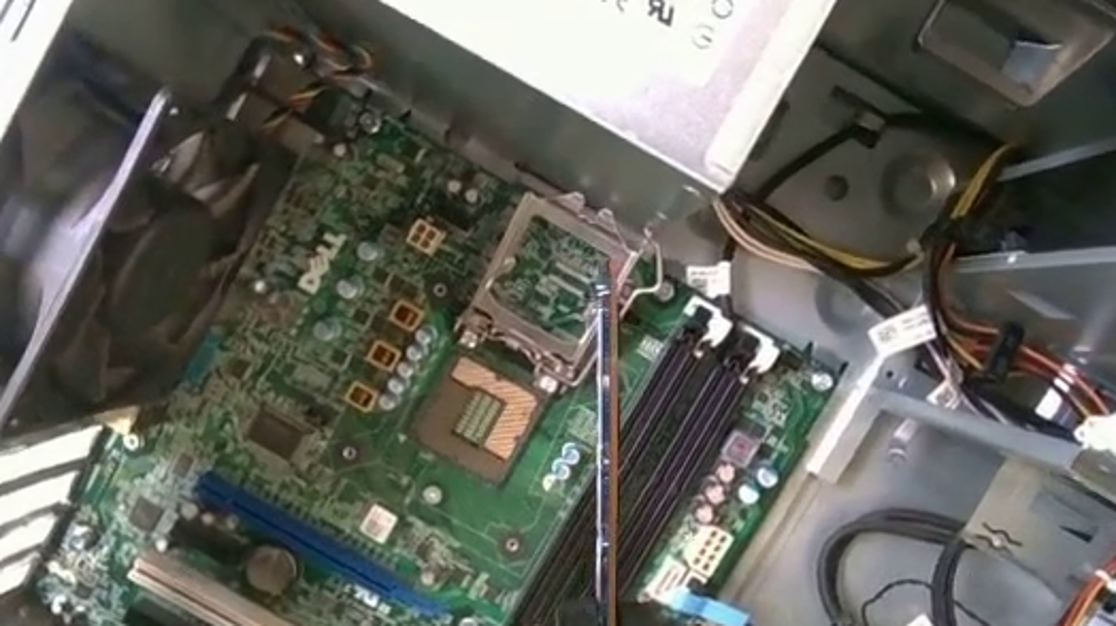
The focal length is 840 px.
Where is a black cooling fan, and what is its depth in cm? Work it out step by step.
Pixel: (109, 231)
Edges: (9, 431), (171, 108)
Span in the image = sqrt((171 - 9)^2 + (431 - 108)^2) = 361 px
Real span ≈ 8.6 cm
Distance = focal length * real span / span in the image = 840 * 8.6 / 361 = 20.0 cm
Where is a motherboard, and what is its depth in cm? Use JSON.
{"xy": [350, 514], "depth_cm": 34.1}
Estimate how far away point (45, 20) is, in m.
0.17
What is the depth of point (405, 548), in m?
0.34
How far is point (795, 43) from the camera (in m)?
0.18
